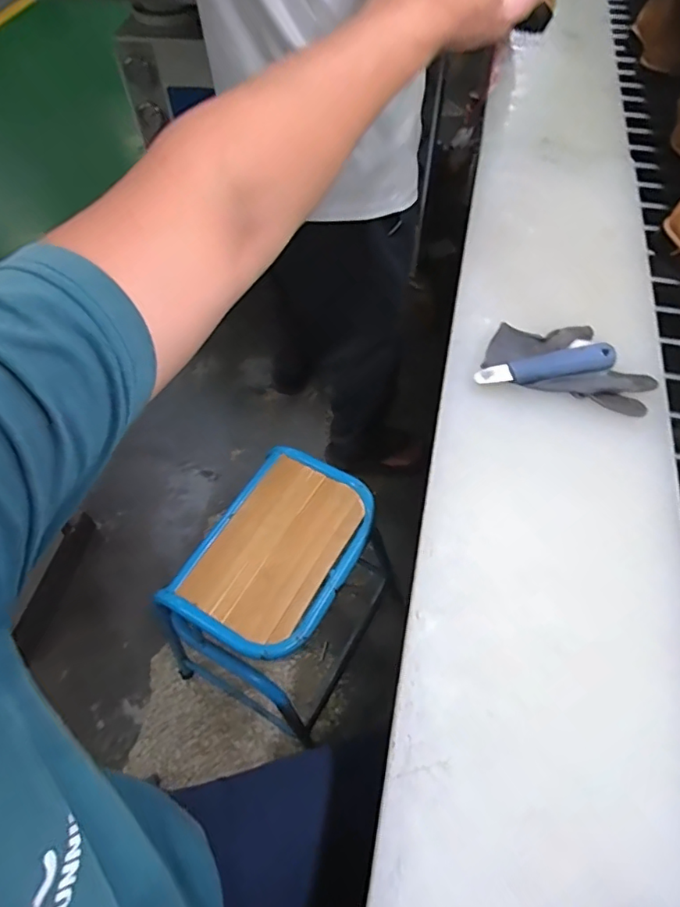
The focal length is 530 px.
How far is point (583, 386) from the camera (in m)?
0.613
